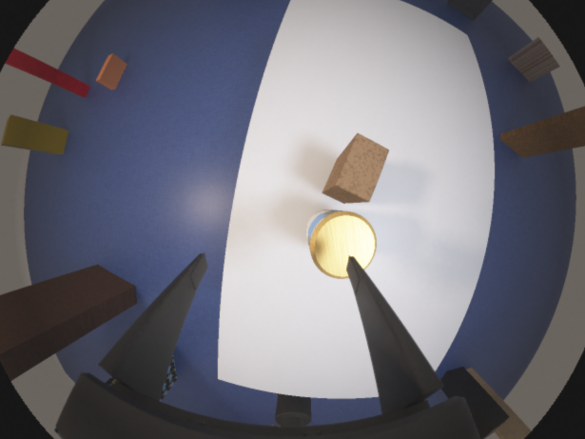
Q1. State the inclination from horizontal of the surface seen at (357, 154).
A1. 0°

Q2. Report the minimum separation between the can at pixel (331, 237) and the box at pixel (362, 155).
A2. 1.5 cm

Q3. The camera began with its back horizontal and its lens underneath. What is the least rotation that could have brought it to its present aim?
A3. 4°

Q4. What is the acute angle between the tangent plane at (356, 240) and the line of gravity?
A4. 90°

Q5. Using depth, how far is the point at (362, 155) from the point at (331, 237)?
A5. 8.4 cm

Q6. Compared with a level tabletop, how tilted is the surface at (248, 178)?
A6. 0°

